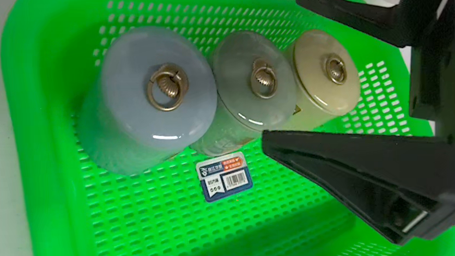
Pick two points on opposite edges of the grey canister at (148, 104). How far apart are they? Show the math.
Physical size ≈ 7.1 cm
Edge pixels: (97, 80), (205, 132)
Apparent size = √((205 − 97)² + (132 − 80)²) = 120 px
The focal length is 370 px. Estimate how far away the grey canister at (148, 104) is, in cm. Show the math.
Distance = focal length × physical size / apparent size = 370 × 7.1 / 120 = 21.9 cm
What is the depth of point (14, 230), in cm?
24.5
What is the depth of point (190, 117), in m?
0.232
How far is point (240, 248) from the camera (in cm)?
32.9
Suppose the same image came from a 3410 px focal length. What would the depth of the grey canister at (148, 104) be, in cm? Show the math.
Distance = focal length × physical size / apparent size = 3410 × 7.1 / 120 = 201.8 cm
